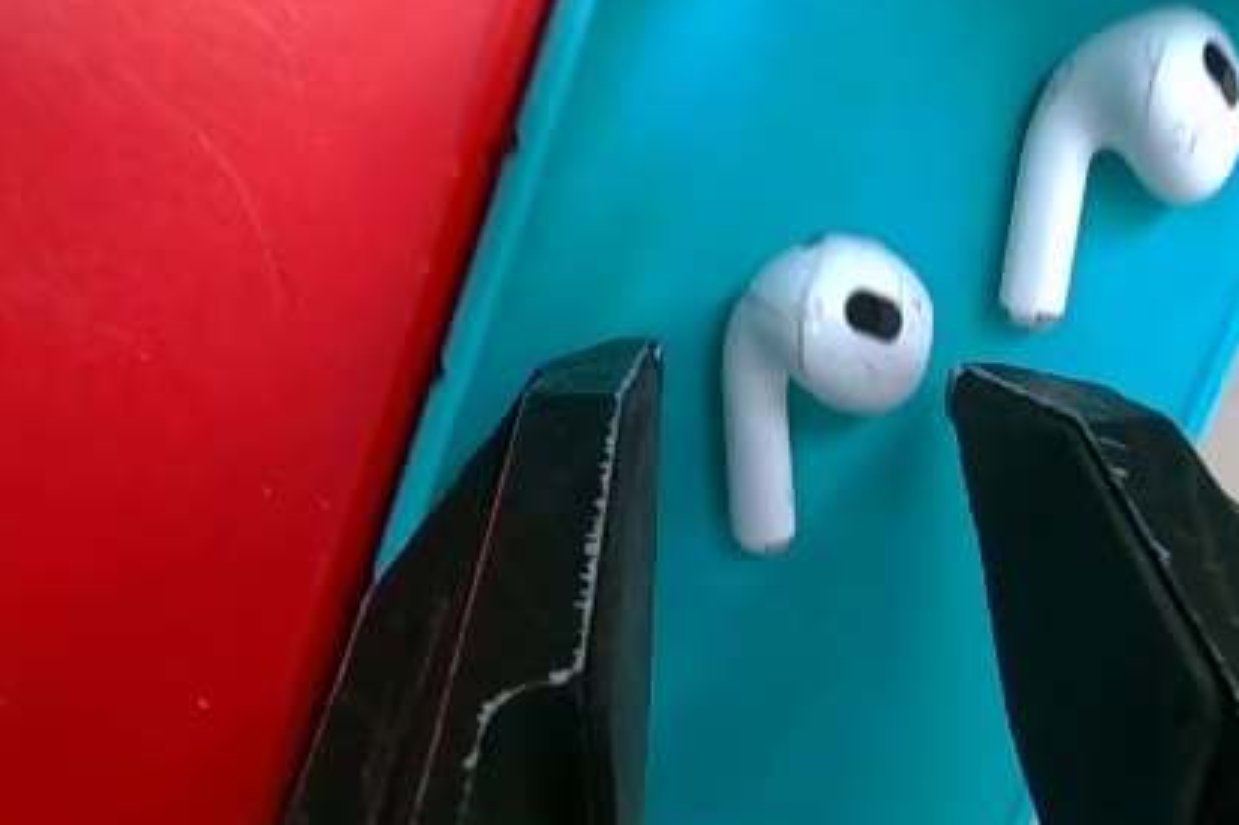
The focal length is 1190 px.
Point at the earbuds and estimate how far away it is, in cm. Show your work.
Position in the image: (796, 370)
Edges: (726, 463), (898, 259)
Size in the image = sqrt((898 - 726)**2 + (463 - 259)**2) = 267 px
True size ~ 2.4 cm
Distance = focal length * true size / size in the image = 1190 * 2.4 / 267 = 10.7 cm
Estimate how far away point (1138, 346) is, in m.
0.114
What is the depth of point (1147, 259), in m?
0.113
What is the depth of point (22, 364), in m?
0.102
